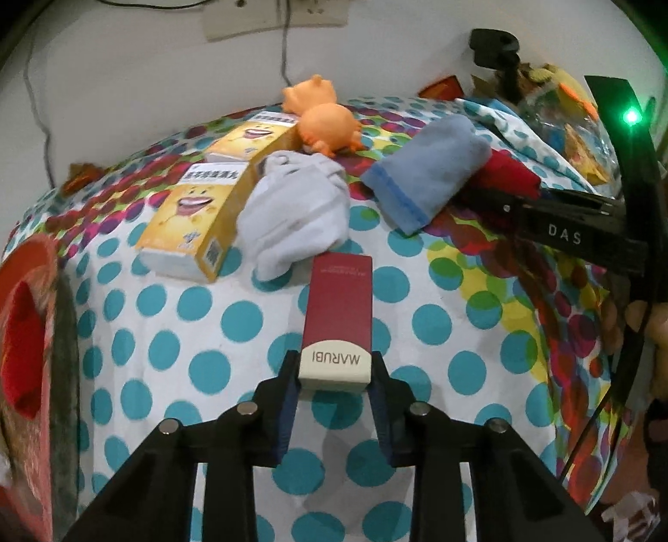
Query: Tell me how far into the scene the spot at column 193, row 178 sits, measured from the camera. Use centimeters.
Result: 16.4 centimeters
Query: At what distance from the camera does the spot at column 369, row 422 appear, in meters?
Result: 0.111 meters
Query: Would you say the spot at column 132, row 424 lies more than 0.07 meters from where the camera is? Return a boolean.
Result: true
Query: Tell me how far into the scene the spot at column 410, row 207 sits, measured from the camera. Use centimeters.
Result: 16.3 centimeters
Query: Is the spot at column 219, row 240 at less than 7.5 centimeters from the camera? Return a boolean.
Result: false
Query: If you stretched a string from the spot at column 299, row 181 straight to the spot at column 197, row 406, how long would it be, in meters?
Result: 0.128 meters
